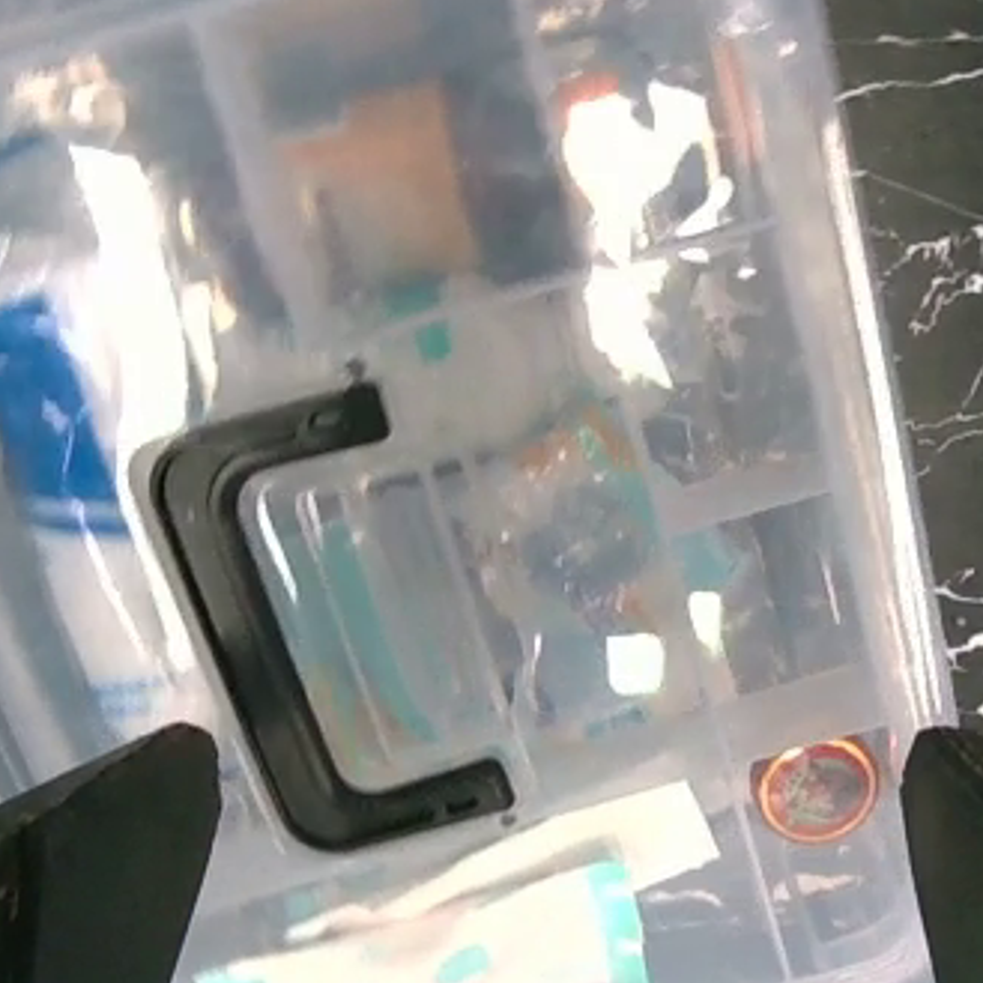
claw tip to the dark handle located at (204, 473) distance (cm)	8.0
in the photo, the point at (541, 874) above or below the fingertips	below
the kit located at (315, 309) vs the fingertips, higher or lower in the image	higher
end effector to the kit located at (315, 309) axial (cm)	7.3
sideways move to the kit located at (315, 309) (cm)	3.9 left
